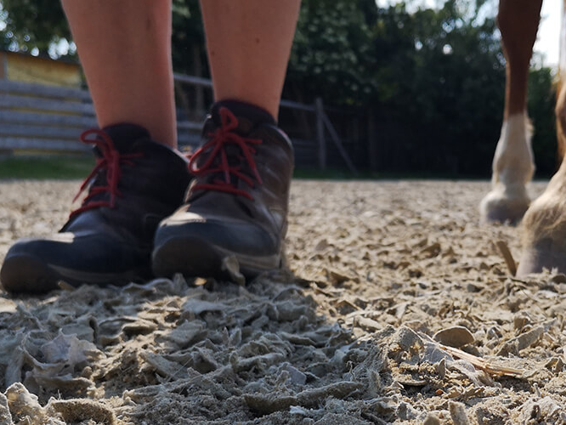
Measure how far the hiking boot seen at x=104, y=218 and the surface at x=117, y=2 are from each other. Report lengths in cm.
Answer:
19.9cm
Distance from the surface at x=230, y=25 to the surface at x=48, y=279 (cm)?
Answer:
27.3cm
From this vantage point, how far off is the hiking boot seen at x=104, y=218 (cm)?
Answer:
73.9cm
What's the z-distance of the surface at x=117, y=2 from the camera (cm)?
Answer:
75.8cm
